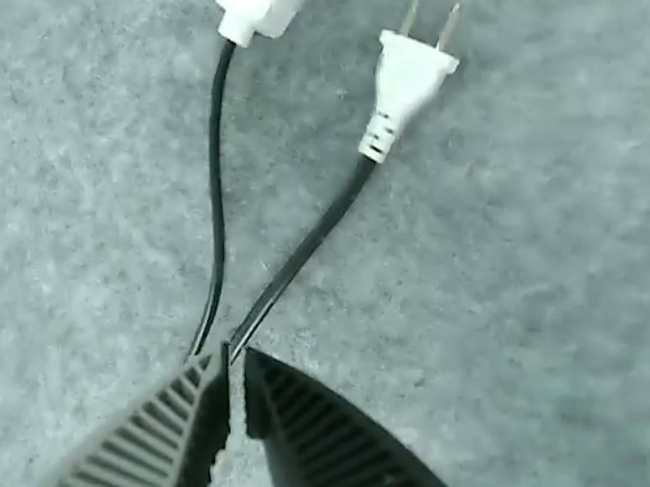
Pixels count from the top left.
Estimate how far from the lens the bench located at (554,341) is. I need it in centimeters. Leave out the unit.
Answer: 18.8
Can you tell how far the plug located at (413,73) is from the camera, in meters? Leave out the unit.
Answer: 0.166
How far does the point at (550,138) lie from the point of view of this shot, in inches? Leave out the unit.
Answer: 6.9
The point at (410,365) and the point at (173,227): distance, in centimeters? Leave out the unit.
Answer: 8.8
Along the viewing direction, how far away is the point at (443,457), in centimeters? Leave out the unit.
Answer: 19.7
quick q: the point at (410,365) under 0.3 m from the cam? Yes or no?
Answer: Yes
